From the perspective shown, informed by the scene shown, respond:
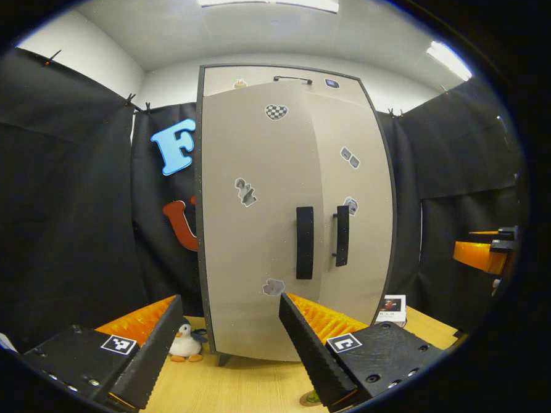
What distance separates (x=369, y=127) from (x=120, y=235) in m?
1.10

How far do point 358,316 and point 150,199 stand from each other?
1078 mm

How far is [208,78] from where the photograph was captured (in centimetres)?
40.7

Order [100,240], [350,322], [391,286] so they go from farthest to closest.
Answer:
[391,286], [100,240], [350,322]

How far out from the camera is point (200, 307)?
0.97 metres

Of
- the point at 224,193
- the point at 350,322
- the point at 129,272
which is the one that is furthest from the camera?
the point at 129,272

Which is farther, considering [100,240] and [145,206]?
[145,206]

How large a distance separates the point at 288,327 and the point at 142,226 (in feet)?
3.38

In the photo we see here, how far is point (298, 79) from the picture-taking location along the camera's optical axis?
18.00 inches

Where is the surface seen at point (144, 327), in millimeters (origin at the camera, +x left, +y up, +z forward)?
(67, -76, 71)

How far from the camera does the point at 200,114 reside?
0.41 meters

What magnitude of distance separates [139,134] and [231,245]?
95.9cm

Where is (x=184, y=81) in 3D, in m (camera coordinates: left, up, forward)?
(0.679, 1.205, 1.211)

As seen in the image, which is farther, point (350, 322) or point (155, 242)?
point (155, 242)

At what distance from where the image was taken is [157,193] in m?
0.91

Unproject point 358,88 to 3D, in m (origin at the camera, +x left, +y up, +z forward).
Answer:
(-0.300, 0.434, 0.502)

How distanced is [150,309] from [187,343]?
64.3 centimetres

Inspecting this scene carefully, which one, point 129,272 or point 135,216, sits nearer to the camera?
point 129,272

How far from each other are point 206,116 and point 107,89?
0.73m

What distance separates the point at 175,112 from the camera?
2.980 ft

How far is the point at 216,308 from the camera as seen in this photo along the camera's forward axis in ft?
1.36

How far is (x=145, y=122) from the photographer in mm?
861

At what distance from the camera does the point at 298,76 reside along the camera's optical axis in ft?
1.51
